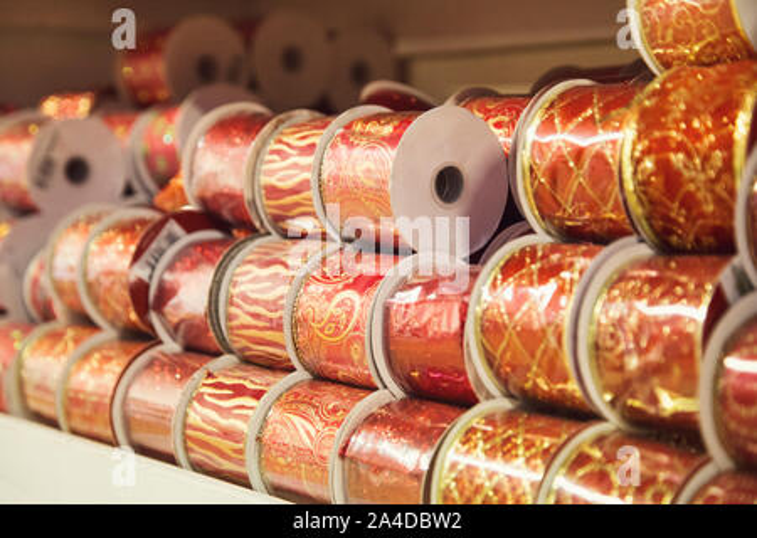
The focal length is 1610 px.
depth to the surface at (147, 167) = 43.0 inches
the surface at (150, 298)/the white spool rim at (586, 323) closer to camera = the white spool rim at (586, 323)
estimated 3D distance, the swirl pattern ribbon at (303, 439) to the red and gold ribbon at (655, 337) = 8.7 inches
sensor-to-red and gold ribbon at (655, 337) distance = 28.0 inches
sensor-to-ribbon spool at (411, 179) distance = 31.8 inches
